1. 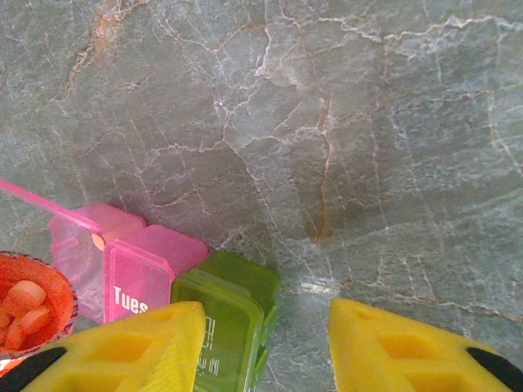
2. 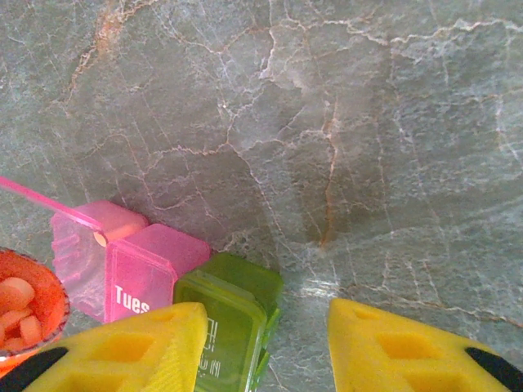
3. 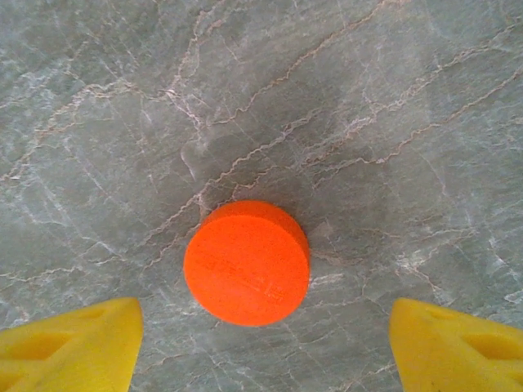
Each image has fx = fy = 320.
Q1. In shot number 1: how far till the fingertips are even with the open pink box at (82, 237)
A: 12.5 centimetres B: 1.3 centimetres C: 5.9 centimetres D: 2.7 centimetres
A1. D

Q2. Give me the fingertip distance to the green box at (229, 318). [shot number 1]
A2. 1.1 centimetres

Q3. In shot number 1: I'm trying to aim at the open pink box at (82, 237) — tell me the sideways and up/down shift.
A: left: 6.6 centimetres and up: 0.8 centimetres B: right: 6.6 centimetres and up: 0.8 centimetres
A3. A

